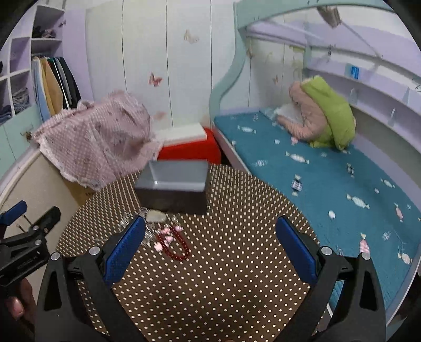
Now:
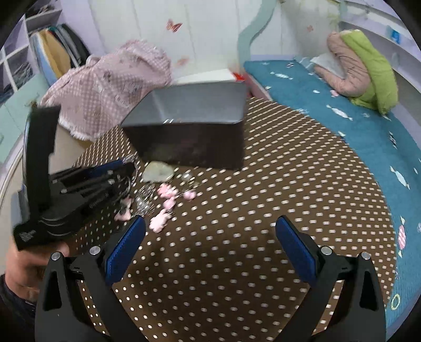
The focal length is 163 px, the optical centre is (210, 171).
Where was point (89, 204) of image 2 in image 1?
moved
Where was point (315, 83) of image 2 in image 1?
[277, 132]
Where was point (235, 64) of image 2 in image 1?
[206, 119]
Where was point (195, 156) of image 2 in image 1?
[178, 207]
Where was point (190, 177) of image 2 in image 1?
[176, 219]
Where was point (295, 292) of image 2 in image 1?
[242, 277]
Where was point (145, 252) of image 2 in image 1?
[152, 262]
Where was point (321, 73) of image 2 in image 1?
[283, 122]
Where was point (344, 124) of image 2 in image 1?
[301, 168]
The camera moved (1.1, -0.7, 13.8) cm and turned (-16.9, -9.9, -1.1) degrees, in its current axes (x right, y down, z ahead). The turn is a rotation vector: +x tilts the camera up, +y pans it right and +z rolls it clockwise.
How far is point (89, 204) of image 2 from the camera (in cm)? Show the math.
Same point in image 1: it moved, so can't triangulate
Depth ≈ 10.0 cm
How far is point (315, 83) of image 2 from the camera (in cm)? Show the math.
Same point in image 1: (277, 132)
Lens distortion: too large to triangulate
Depth ≈ 86.2 cm
